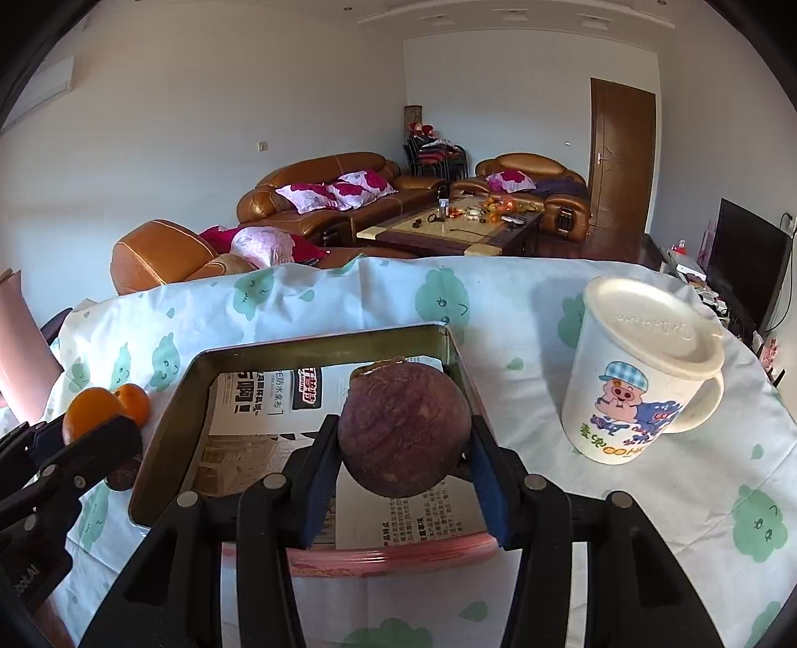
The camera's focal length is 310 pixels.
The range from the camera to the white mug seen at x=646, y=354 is 4.2 inches.
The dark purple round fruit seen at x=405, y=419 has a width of 1.7 inches.
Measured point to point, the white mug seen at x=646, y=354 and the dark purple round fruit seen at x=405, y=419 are 4.4 inches apart.
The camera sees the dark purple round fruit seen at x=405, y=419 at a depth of 3.6 inches.
